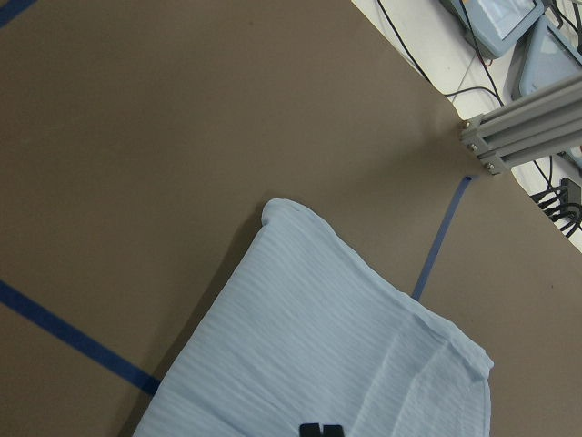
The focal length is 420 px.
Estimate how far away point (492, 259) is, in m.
0.475
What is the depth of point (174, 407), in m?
0.279
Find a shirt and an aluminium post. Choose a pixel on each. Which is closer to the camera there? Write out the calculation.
Shirt: at (318, 346), depth ~ 34.5 cm
Aluminium post: at (519, 128), depth ~ 43.1 cm
Comparison: 34.5 < 43.1
Closer: shirt
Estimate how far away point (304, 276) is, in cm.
34.7
